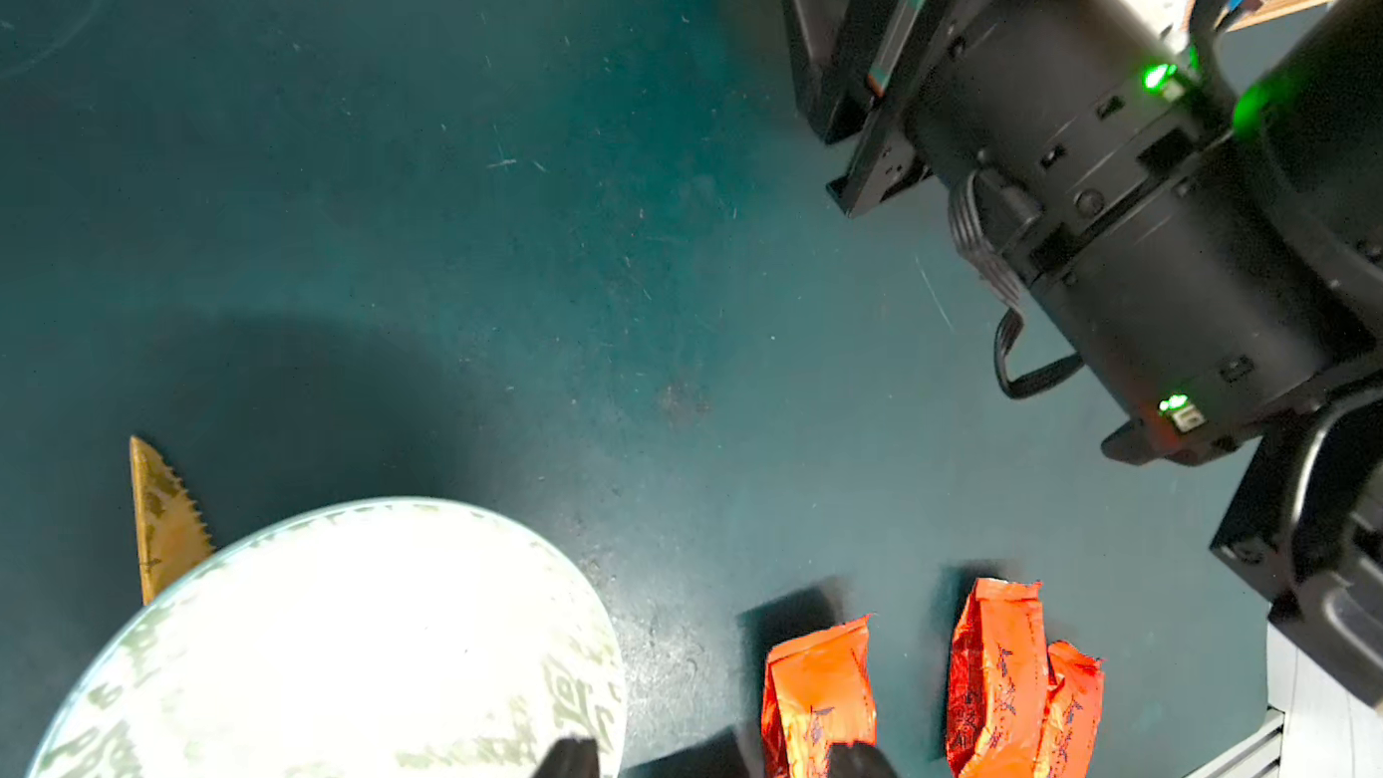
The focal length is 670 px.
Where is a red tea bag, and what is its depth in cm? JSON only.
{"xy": [996, 677], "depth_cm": 32.8}
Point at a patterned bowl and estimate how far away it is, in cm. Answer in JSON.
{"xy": [305, 731], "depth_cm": 17.5}
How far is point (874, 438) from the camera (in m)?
0.302
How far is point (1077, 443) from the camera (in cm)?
39.4
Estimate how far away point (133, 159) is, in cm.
15.8
